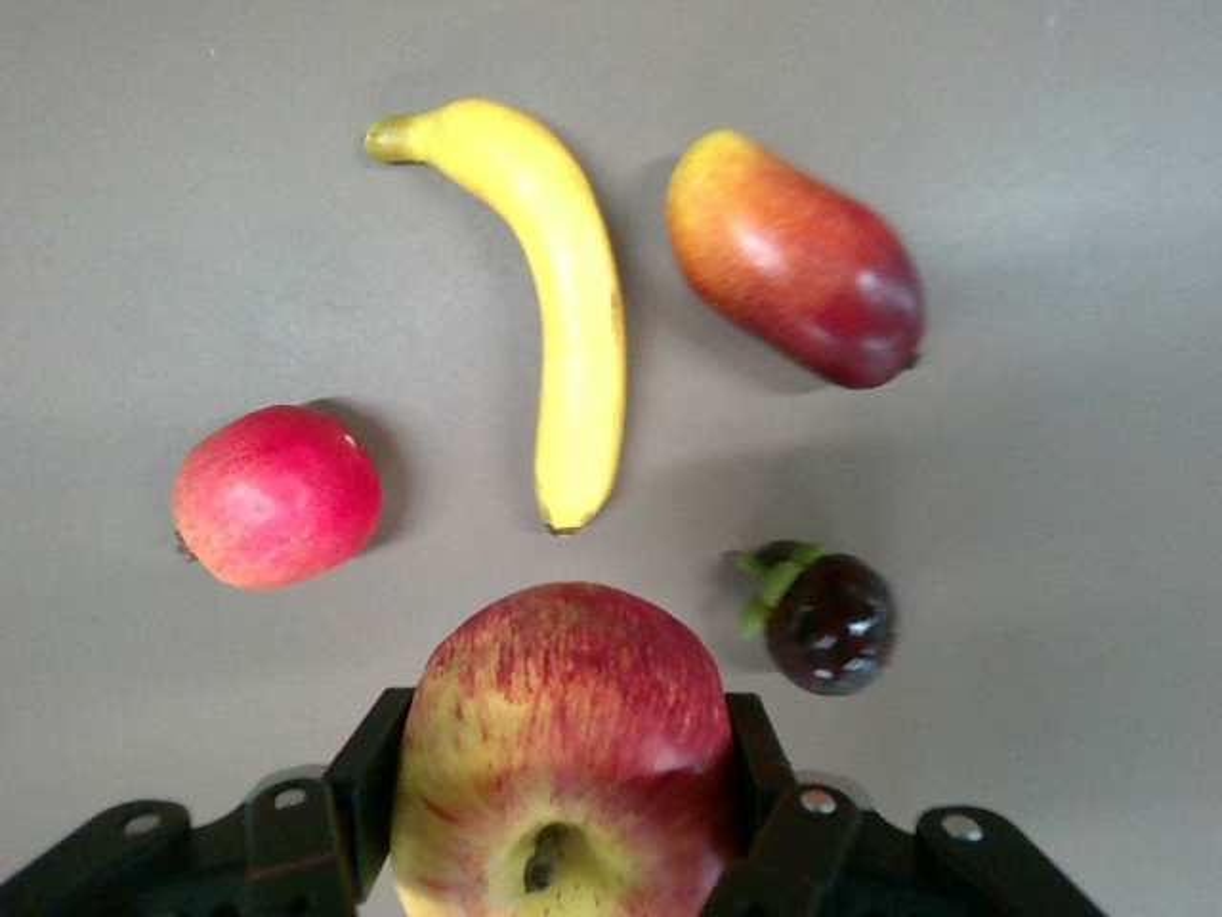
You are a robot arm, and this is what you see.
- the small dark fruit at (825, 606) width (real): 64 mm.
